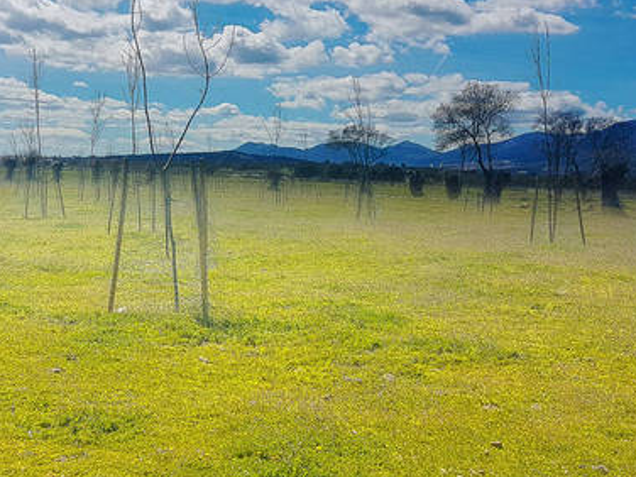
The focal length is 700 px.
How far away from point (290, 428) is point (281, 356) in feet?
10.5

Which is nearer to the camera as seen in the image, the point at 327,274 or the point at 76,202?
the point at 327,274

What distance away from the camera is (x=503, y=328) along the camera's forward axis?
13.2 meters

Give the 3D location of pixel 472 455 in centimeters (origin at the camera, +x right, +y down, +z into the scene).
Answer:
(145, 209, 710)

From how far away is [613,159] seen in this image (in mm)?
65129

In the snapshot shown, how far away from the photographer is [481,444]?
7443mm

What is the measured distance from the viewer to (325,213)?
46.4 metres

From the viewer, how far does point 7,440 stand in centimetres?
676

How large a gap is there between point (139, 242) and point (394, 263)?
9852 millimetres

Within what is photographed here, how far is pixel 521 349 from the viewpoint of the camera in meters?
11.7

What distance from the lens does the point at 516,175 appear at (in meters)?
80.2

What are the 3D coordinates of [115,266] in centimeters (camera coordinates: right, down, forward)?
(-384, 54, 1291)

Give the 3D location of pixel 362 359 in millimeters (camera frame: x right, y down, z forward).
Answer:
(620, 1774, 10559)

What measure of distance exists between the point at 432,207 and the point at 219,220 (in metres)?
22.0

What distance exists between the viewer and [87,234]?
1095 inches

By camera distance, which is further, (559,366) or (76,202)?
(76,202)

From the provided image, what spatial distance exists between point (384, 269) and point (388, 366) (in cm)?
1016

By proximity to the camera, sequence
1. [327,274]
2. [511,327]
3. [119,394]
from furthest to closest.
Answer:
[327,274] → [511,327] → [119,394]

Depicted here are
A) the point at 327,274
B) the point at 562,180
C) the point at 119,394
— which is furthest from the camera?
the point at 562,180

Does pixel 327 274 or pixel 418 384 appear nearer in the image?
pixel 418 384

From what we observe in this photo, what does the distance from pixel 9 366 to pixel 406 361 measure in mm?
5679

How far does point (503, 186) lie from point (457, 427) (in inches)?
2465

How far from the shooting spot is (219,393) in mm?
8610
